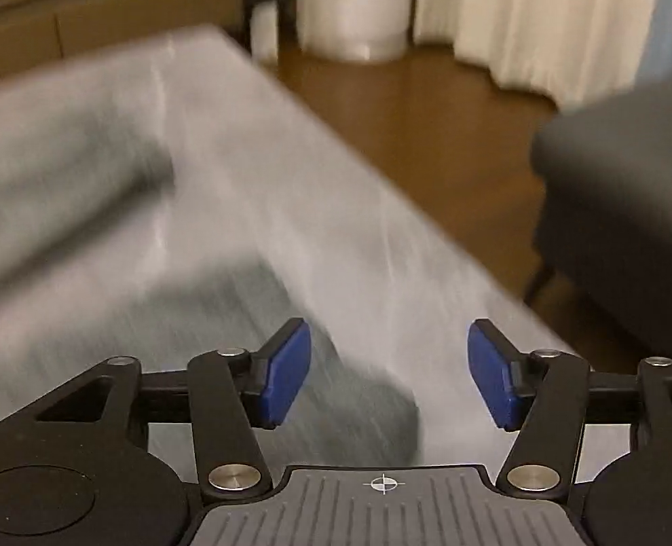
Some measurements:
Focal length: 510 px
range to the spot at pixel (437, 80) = 1.475 metres
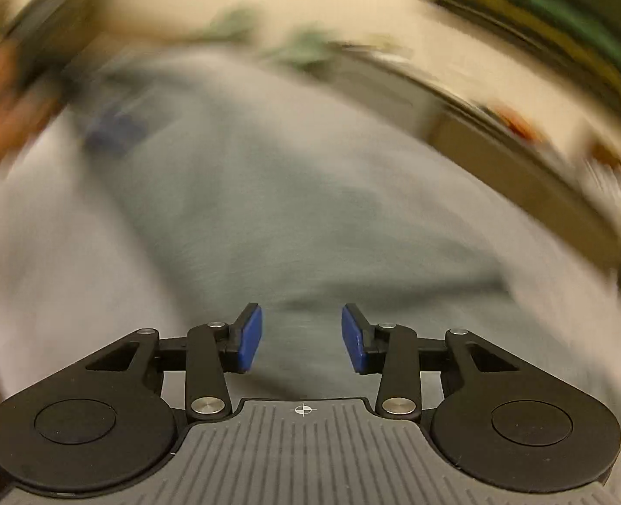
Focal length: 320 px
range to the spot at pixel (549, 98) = 1.210 metres
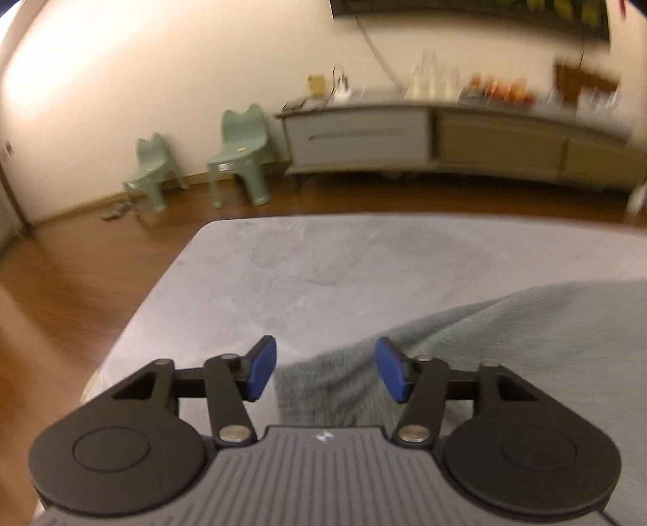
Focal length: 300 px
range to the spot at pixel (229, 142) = 1.645 metres
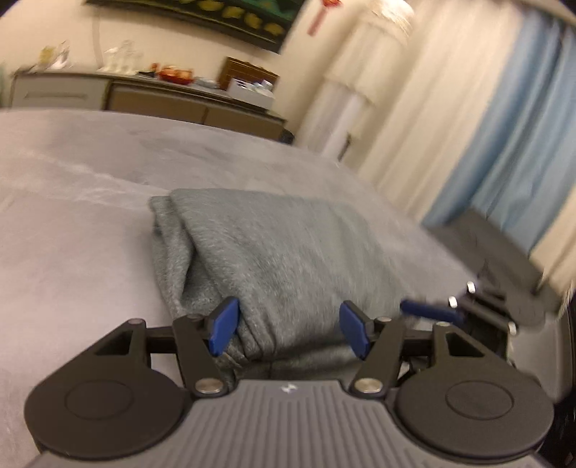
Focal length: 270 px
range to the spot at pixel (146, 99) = 1.195 metres
